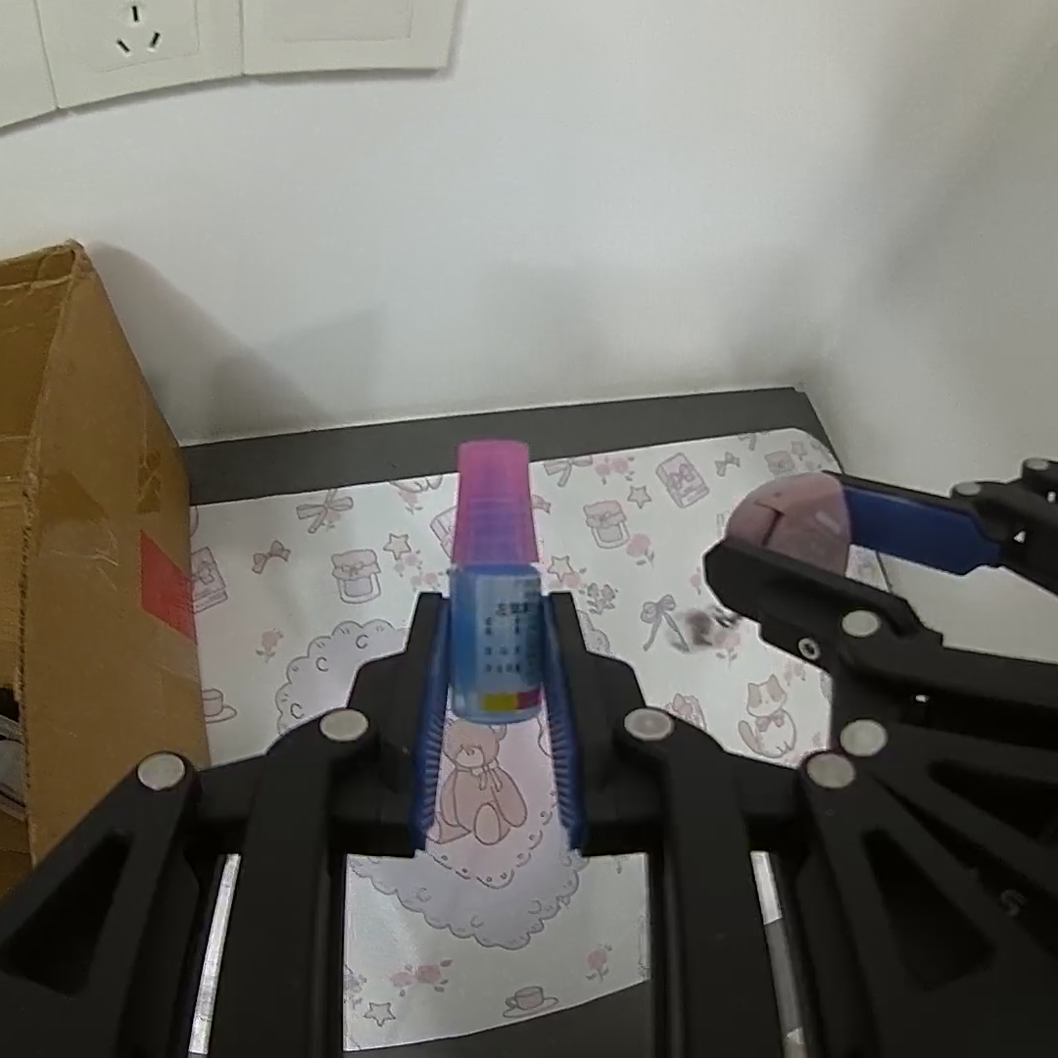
What does the small bottle at column 494, row 586 measure across?
(A) 0.7 in
(B) 3.2 in
(C) 1.5 in
(D) 6.8 in
Answer: A
From the camera, how far is the small bottle at column 494, row 586?
(A) 8.7 in
(B) 4.6 in
(C) 16.2 in
Answer: B
